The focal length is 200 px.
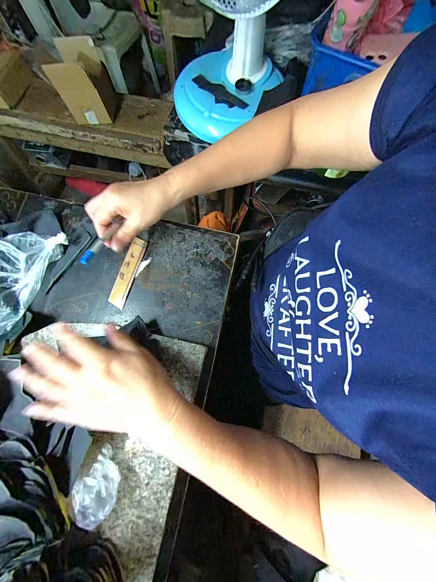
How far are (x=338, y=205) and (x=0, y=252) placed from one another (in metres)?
0.47

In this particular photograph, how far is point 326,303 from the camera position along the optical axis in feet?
0.71

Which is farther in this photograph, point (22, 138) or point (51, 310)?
point (22, 138)

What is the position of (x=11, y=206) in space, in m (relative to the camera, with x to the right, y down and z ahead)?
(-0.374, -0.152, 0.371)

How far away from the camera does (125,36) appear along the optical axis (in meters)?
1.26

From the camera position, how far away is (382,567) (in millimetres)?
169

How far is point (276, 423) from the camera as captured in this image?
20.09 inches

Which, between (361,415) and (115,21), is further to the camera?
(115,21)

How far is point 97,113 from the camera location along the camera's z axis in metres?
0.74

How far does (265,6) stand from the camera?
29.9cm

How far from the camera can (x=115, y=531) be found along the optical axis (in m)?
0.23

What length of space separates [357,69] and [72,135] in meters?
0.97

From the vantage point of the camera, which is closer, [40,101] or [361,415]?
[361,415]

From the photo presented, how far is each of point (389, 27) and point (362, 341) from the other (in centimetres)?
62.6

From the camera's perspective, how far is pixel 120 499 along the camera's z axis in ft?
0.78

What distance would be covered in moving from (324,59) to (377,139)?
0.36 meters

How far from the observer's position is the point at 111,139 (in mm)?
798

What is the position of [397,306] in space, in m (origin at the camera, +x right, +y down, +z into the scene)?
(0.138, 0.012, 0.158)

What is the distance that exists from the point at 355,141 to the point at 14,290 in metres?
0.50

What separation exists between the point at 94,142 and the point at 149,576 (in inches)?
45.57

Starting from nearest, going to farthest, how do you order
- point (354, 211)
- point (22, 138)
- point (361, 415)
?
point (361, 415), point (354, 211), point (22, 138)

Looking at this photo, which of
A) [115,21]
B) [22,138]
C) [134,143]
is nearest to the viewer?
[134,143]

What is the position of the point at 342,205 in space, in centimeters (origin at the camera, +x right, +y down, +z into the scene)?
(14.0, -9.6, 22.9)
